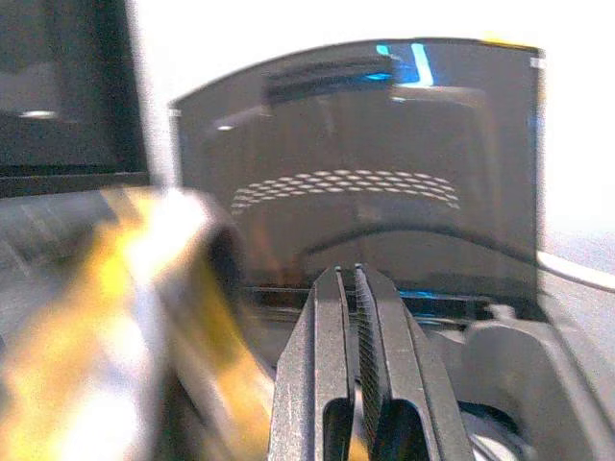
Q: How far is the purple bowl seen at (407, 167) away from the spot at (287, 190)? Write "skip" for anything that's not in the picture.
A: skip
Q: Camera-to-spot at (256, 213) range?
A: 48.7 centimetres
Q: Point to the lid, then give the depth in centimetres. Write "skip" for anything that's not in the picture.
A: (384, 182), 43.1 centimetres
